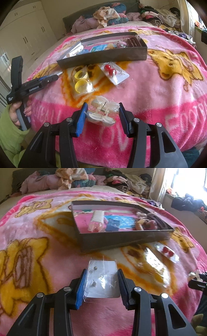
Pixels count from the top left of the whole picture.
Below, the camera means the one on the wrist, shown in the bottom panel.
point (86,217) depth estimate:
26.4 centimetres
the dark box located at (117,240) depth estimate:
16.8 centimetres
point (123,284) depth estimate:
8.8 centimetres
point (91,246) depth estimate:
15.8 centimetres
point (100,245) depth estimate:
16.4 centimetres
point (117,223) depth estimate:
20.9 centimetres
